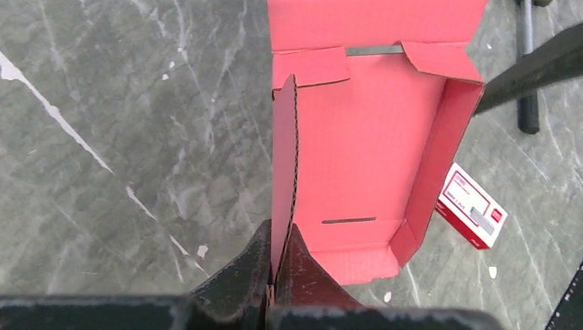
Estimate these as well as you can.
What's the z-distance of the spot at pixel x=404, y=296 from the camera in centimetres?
29.3
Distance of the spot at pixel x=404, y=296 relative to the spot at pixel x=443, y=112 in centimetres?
17.6
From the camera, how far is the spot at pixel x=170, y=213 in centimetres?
25.4
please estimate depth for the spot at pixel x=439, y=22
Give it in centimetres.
14.4
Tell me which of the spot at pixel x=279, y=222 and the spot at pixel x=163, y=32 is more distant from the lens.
spot at pixel x=163, y=32
